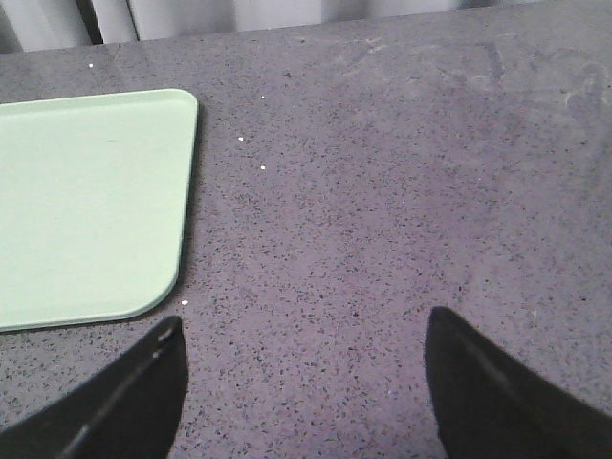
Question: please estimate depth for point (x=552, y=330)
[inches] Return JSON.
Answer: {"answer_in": 11.7}

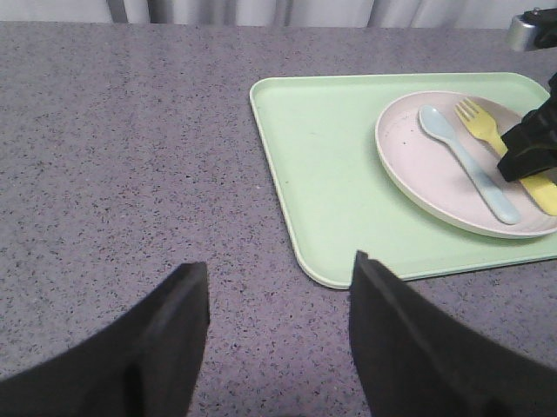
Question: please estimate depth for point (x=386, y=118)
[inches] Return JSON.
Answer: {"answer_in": 17.5}

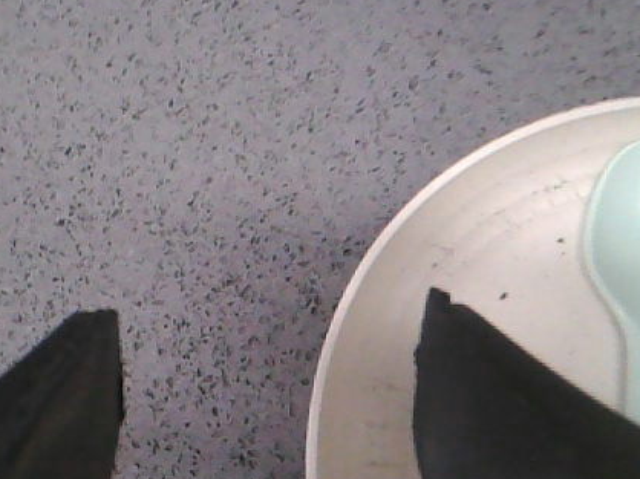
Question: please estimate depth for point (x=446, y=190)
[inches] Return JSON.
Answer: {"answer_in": 8.7}

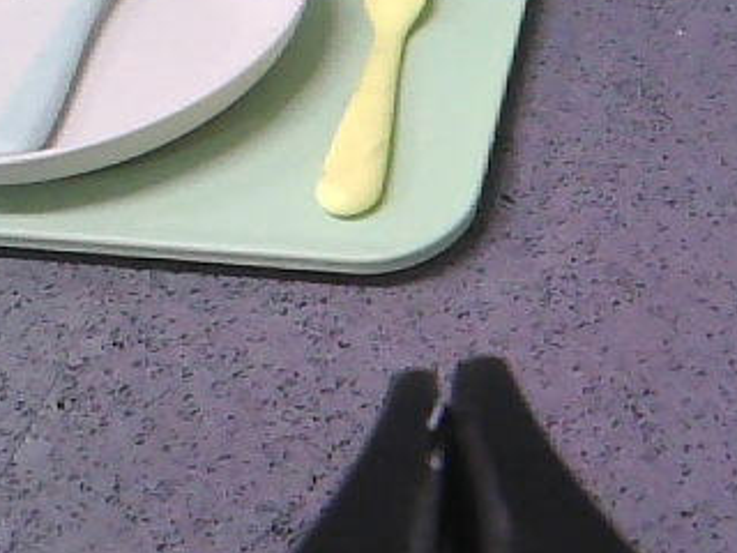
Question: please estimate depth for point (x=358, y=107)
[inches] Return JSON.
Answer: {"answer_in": 16.2}

